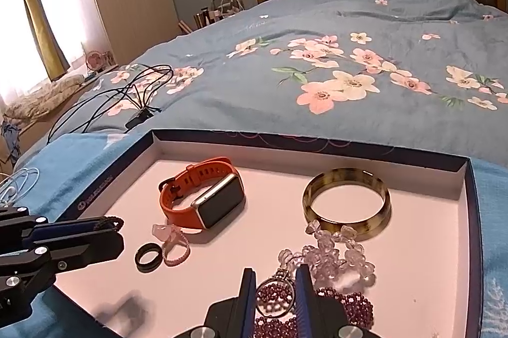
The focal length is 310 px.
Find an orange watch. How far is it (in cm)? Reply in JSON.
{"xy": [212, 206], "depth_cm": 21.4}
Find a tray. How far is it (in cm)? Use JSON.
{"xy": [422, 294], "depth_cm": 15.5}
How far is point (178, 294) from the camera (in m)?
0.184
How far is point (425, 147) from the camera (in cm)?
36.1
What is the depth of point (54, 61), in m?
1.786
